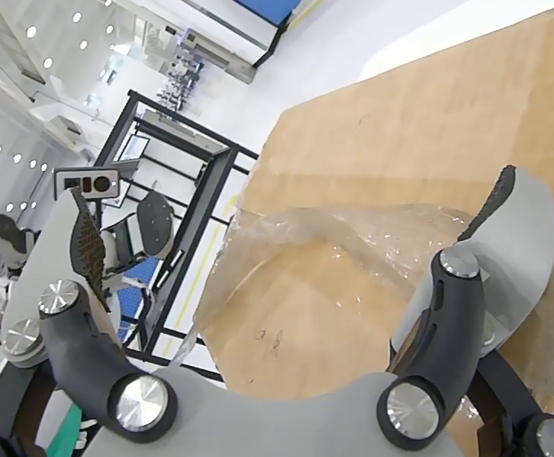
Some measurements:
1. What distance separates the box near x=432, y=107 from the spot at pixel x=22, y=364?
About 18.3 centimetres
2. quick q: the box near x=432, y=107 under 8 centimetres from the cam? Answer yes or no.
No
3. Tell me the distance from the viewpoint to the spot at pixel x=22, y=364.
About 8.6 centimetres
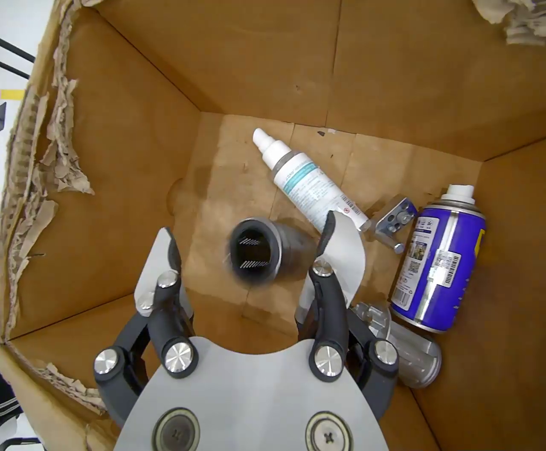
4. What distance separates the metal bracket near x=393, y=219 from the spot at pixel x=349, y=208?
About 4.4 centimetres
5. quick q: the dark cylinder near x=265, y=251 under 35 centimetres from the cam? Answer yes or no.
Yes
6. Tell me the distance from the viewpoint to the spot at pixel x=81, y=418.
About 9.3 centimetres
